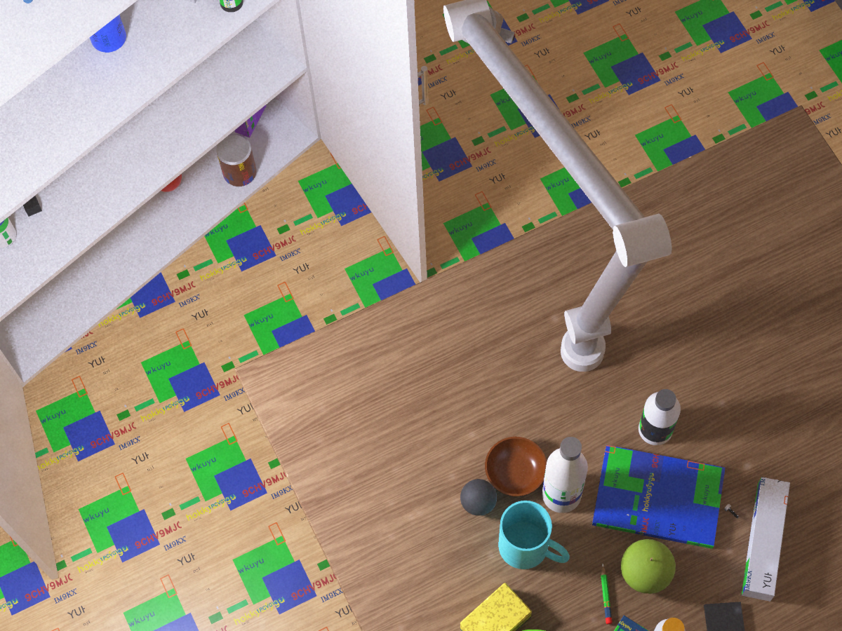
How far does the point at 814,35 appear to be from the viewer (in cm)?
375.4

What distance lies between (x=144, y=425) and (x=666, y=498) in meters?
1.312

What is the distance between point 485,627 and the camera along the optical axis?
2429mm

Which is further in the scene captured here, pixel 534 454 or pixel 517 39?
pixel 517 39

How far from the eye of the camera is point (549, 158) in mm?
3649

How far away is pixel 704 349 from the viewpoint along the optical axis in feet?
8.616

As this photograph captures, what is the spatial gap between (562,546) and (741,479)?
32.2 cm

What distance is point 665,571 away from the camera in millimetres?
2423

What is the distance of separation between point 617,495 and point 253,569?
3.393 feet

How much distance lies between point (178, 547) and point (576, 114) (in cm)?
128.3

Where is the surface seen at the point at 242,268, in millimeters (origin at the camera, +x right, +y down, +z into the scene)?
(-383, -100, 3562)

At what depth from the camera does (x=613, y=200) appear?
2.045 meters

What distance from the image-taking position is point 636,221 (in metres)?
2.014

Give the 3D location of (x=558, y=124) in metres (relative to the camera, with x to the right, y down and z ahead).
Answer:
(0.178, -0.247, 2.146)

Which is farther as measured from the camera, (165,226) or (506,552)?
(165,226)

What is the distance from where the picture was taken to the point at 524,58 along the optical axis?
3747 millimetres

